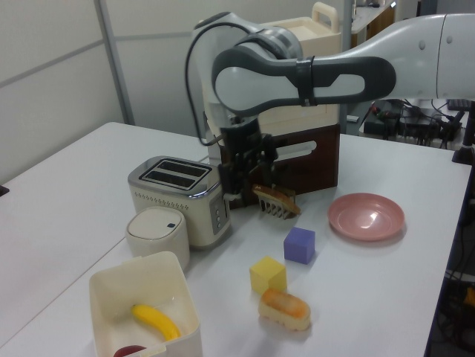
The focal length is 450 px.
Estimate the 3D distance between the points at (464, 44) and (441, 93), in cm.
6.8
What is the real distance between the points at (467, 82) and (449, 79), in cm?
2.2
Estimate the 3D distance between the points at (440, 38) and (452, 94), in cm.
7.7
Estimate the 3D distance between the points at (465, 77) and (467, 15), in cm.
8.3
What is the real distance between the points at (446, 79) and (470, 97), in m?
0.050
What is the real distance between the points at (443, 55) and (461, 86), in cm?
4.7
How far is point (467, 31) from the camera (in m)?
0.557
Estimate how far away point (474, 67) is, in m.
0.556
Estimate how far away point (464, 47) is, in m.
0.555
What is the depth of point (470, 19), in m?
0.566
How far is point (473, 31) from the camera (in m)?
0.555
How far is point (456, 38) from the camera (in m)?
0.560
